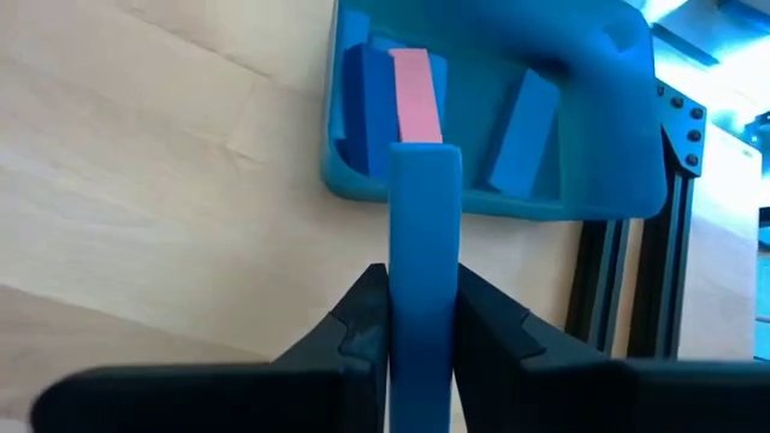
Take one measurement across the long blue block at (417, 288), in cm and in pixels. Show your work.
Physical size ~ 1.4 cm
Opposite edges: (390, 288), (456, 288)
Apparent size = 456 - 390 = 66 px
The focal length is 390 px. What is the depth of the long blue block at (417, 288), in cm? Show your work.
Depth = focal length * physical size / apparent size = 390 * 1.4 / 66 = 8.3 cm
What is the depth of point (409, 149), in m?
0.081
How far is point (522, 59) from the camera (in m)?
0.265
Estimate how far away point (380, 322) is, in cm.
7.0
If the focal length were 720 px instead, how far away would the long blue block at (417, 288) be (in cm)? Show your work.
Depth = focal length * physical size / apparent size = 720 * 1.4 / 66 = 15.3 cm
